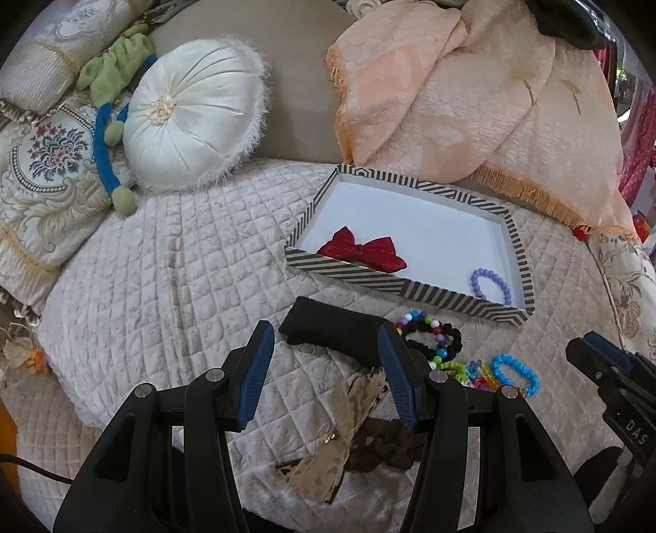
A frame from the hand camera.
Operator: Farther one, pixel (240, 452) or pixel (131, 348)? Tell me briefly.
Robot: I'd go with pixel (131, 348).
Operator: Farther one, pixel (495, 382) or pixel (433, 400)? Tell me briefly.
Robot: I'd go with pixel (495, 382).
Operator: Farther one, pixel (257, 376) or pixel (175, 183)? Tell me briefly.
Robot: I'd go with pixel (175, 183).
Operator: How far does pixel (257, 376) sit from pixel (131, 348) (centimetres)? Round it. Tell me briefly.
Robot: Approximately 27cm.
